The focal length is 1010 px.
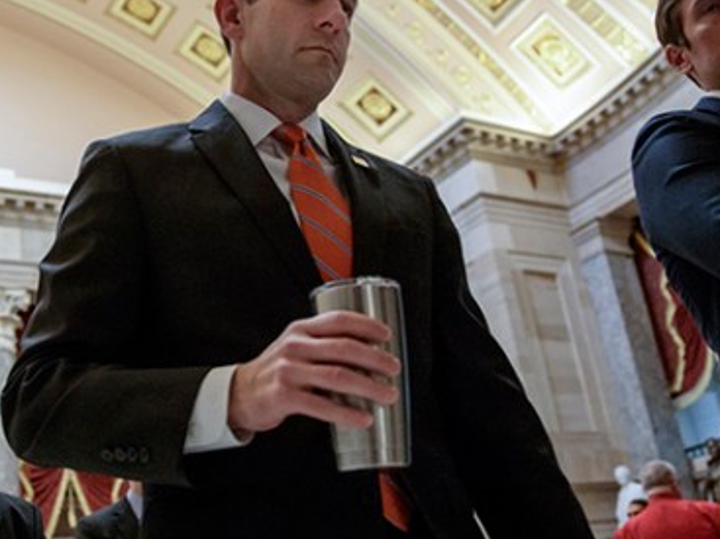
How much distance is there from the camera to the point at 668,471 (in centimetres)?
500

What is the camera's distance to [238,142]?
141 cm

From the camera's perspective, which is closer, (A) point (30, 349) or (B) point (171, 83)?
(A) point (30, 349)

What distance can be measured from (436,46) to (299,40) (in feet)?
37.1

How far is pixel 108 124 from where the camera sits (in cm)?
1415

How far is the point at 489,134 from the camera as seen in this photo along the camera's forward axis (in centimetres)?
1209

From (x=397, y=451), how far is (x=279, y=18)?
30.0 inches

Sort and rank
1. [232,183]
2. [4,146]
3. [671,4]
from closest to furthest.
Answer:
[232,183] < [671,4] < [4,146]

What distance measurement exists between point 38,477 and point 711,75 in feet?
34.3

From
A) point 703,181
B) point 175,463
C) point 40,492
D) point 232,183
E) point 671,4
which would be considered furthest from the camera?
point 40,492

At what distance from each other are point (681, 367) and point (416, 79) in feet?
14.7

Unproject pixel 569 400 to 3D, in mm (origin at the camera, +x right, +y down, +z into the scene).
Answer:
(2277, 1446, 11454)

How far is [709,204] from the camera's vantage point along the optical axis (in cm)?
188

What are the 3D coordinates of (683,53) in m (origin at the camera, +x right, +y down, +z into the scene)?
(0.71, -0.47, 2.34)

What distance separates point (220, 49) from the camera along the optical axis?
520 inches

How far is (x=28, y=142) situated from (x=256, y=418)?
13.4m

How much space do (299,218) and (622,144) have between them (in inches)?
424

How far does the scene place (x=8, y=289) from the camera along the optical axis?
11.9 m

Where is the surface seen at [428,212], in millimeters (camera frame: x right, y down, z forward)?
(104, -89, 1604)

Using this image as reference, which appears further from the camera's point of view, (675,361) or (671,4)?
(675,361)

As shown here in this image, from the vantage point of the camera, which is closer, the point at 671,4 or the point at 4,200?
the point at 671,4

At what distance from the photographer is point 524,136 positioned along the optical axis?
1223 cm

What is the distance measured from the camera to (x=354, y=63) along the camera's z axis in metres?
13.0
